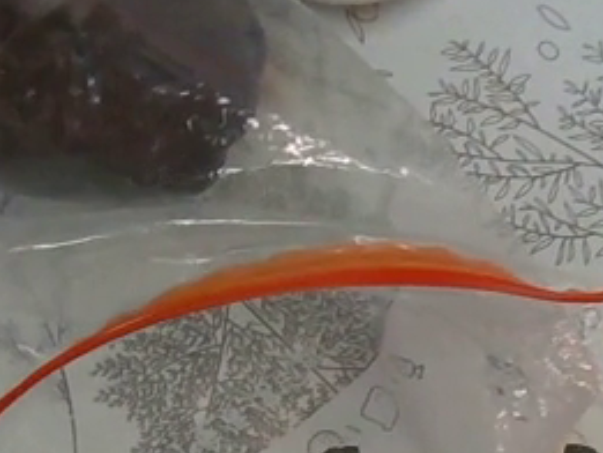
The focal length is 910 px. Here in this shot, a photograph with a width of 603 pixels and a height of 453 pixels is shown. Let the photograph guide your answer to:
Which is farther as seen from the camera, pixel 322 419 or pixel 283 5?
pixel 283 5

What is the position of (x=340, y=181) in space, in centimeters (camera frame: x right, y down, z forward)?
(1.1, -1.2, 25.7)

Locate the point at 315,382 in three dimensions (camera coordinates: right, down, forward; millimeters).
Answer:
(4, 41, 239)

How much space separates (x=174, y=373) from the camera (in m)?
0.240

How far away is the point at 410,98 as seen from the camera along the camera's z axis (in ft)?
0.873

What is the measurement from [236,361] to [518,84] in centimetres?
11.5

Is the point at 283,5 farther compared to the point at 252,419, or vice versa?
the point at 283,5

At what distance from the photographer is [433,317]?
0.245m

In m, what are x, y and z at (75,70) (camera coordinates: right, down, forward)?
(-0.044, -0.031, 0.199)

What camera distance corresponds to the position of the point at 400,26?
273 mm

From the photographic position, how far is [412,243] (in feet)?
0.825

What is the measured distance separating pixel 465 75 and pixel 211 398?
117 mm

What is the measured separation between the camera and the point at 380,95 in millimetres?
266

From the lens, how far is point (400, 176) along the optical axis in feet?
0.847

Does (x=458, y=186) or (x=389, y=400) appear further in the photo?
(x=458, y=186)

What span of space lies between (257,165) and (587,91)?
10.0 cm

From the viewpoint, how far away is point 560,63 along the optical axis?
0.887ft

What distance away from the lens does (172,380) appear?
239 millimetres

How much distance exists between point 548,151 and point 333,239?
0.223 ft

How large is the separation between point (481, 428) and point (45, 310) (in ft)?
0.383
